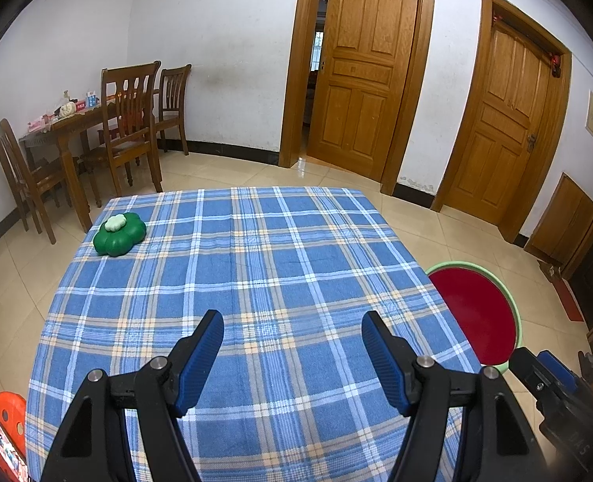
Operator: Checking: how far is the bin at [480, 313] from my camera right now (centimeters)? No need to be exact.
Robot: 39 centimeters
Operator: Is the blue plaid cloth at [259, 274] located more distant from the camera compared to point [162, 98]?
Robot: no
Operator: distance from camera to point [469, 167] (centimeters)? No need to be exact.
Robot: 164 centimeters
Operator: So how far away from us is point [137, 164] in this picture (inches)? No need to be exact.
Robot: 75 inches
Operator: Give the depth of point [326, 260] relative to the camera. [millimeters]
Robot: 336 millimeters
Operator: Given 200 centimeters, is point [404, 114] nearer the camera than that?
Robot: yes
